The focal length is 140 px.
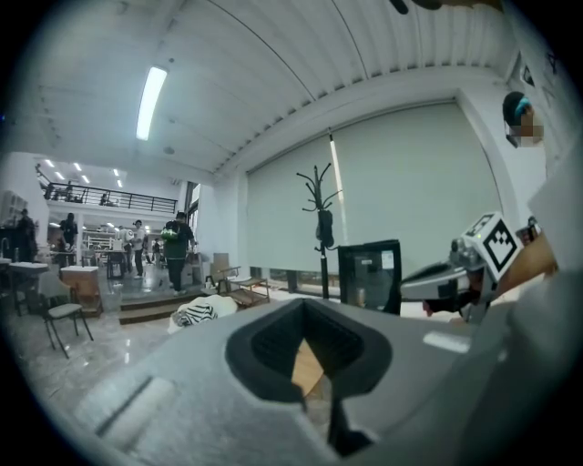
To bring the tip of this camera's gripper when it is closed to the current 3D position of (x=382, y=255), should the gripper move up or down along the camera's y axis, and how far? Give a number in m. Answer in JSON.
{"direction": "down", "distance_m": 0.108}

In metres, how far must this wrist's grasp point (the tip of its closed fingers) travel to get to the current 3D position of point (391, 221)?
1.417

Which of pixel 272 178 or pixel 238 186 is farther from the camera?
pixel 238 186

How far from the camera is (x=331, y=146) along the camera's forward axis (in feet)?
5.174

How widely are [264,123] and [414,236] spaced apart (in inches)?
92.31

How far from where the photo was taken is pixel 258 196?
7.452 feet

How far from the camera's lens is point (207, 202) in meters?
3.123

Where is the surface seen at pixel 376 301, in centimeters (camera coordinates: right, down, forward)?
(48.5, 45.4, 71.6)

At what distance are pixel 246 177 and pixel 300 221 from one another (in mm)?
1539

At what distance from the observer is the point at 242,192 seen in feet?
7.877

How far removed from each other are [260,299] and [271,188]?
1591 millimetres

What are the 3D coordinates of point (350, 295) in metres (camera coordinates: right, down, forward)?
(0.346, 0.442, 0.815)

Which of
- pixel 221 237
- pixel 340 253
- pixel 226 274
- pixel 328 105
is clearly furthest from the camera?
pixel 221 237

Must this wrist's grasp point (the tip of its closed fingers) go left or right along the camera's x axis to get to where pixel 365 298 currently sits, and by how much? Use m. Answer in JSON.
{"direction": "right", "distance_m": 0.421}

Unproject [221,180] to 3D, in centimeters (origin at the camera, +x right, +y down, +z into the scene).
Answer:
(-166.2, -104.3, 273.3)

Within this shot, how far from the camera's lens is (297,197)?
71.49 inches

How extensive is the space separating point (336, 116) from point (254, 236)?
2128 mm

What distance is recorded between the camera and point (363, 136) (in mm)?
1348

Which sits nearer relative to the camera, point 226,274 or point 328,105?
point 328,105

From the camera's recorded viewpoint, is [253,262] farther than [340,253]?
Yes

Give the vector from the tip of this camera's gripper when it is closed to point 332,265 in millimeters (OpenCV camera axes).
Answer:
(385, 371, 1389)

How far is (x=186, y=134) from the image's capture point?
1533 millimetres

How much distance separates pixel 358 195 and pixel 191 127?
97.13 inches

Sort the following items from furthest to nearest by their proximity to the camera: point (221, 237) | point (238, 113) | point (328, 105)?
point (221, 237)
point (238, 113)
point (328, 105)

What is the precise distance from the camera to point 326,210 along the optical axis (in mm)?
1055

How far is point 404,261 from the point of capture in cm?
109.6

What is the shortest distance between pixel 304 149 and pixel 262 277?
2.289 m
